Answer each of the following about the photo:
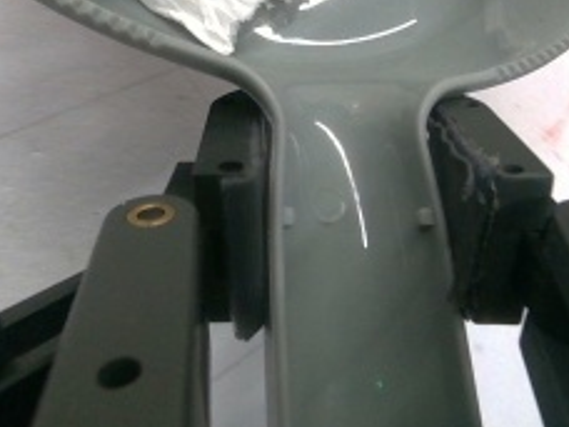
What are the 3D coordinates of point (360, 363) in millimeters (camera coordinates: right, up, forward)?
(12, -22, 82)

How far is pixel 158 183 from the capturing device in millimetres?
167

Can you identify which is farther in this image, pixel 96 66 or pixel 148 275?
pixel 96 66

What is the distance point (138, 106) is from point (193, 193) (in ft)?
0.329

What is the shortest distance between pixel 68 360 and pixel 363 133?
62 millimetres

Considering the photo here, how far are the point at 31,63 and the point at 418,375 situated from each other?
0.154 m

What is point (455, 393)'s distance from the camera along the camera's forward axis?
0.080 meters

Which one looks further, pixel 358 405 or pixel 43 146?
pixel 43 146

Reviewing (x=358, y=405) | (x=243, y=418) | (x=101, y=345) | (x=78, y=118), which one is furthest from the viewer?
(x=78, y=118)

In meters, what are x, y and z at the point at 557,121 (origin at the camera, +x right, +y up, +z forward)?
(0.114, 0.039, 0.219)

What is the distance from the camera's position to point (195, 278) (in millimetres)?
67

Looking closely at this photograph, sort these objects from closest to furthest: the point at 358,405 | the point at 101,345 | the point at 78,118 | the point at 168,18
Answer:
the point at 101,345
the point at 358,405
the point at 168,18
the point at 78,118

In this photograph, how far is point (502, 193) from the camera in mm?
77

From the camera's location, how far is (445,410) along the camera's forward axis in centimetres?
7.9

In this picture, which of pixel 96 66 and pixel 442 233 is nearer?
pixel 442 233

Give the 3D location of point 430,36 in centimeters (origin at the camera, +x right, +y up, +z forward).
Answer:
(3.5, 4.2, 12.5)

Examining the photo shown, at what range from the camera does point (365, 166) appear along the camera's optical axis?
0.096m

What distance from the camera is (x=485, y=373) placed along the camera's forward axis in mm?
166

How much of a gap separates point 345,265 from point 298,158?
21 millimetres

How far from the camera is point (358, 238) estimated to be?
9.1 cm

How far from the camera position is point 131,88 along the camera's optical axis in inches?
7.03

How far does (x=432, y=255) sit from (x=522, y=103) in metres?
0.160
